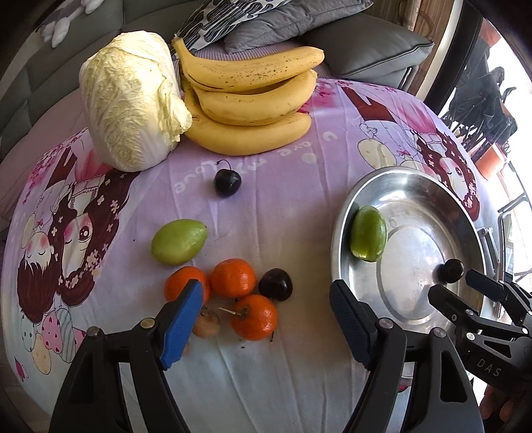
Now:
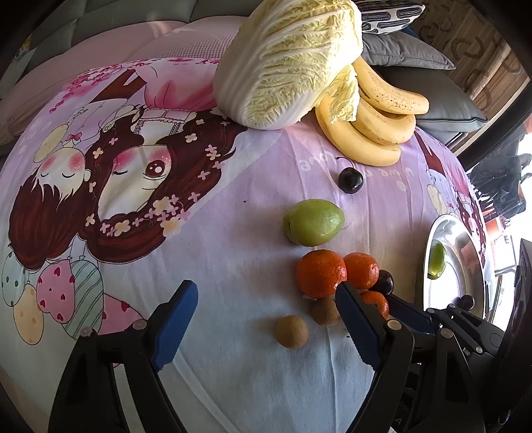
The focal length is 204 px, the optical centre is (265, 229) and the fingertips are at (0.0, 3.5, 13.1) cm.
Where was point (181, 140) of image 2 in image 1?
[95, 204]
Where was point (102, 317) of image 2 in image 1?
[75, 343]
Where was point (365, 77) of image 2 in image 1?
[201, 73]
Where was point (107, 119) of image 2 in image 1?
[55, 202]
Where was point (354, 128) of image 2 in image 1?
[223, 124]
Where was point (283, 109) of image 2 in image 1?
[140, 151]
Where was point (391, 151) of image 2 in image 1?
[286, 124]
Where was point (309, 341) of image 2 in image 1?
[198, 352]
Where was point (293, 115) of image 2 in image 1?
[153, 149]
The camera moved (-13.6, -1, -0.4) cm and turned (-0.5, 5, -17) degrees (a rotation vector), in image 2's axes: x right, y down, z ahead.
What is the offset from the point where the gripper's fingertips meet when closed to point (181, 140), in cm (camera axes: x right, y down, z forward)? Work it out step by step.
In image 1: (95, 204)
Lens distortion: too large to triangulate
Estimated depth ≈ 18.6 cm
Right of the camera ≈ -8.7 cm
Down from the camera ≈ -9.2 cm
From the fingertips = (right, down, depth) − fingertips = (-8.7, -9.2, 18.6) − (0.0, 3.5, 13.1) = (-8.7, -12.7, 5.5) cm
Is that point where the fingertips would close? no
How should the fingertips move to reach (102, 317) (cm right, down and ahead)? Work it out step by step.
In image 1: (75, 343)
Lens distortion: too large to triangulate
Estimated depth ≈ 11.5 cm
Right of the camera ≈ -13.3 cm
Down from the camera ≈ 7.2 cm
From the fingertips = (right, down, depth) − fingertips = (-13.3, 7.2, 11.5) − (0.0, 3.5, 13.1) = (-13.3, 3.7, -1.6) cm
Is that point where the fingertips would close? no
